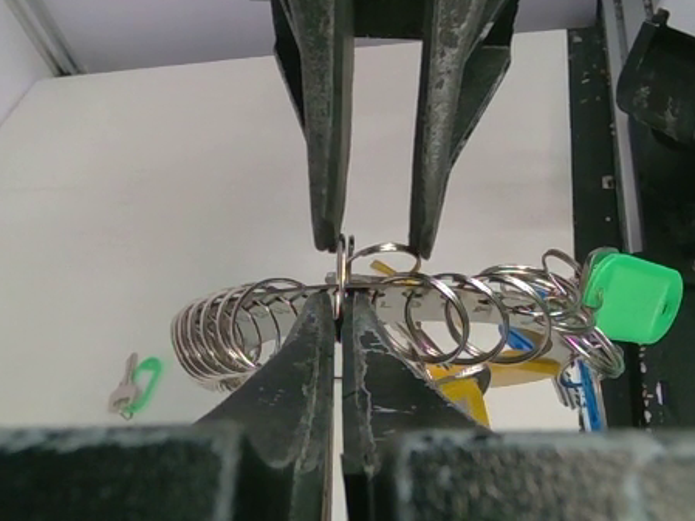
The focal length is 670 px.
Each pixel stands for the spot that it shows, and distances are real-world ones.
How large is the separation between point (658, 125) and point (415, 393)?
418mm

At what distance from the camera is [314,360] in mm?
104

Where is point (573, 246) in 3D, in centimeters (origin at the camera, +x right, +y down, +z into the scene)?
(17.9, -1.1, 52.7)

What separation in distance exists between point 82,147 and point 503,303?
0.730 meters

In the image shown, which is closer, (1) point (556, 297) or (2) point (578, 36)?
(1) point (556, 297)

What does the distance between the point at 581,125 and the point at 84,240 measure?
493mm

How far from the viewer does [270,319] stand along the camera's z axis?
159 mm

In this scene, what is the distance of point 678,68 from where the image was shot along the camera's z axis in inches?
16.51

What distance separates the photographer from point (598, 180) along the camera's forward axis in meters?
0.565

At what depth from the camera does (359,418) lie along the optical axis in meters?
0.082

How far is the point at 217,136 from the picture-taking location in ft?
2.380

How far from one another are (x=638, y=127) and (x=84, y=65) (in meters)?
0.755

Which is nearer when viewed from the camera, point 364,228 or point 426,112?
point 426,112

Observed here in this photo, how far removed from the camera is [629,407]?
0.438 metres

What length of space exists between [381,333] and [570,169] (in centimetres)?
50.3

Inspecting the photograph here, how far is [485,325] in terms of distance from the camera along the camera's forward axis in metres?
0.148

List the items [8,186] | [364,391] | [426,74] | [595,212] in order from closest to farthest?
1. [364,391]
2. [426,74]
3. [595,212]
4. [8,186]

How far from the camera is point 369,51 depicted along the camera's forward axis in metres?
0.758

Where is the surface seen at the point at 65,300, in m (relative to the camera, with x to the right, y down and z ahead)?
(-0.260, 0.037, 0.619)

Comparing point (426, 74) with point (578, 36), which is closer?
point (426, 74)

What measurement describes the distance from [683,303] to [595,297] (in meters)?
0.347

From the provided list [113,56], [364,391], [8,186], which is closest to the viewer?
[364,391]

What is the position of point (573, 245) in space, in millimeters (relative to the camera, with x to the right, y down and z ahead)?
(179, -13, 527)
